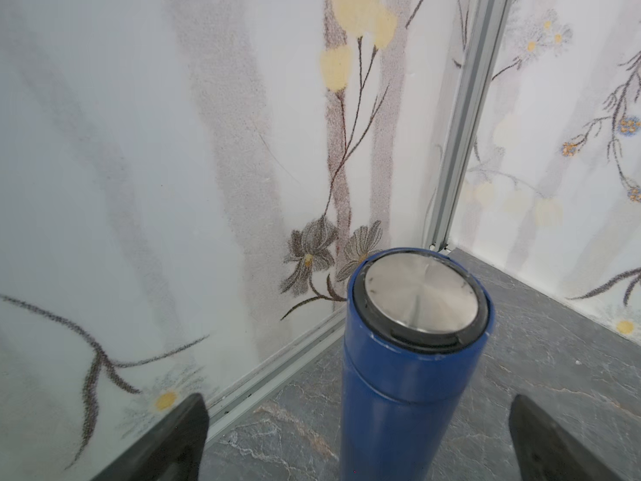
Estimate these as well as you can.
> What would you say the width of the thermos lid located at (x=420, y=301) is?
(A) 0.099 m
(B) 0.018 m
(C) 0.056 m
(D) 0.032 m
(C) 0.056 m
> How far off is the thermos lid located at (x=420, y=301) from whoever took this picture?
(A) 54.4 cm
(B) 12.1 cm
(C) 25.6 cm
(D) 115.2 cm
(B) 12.1 cm
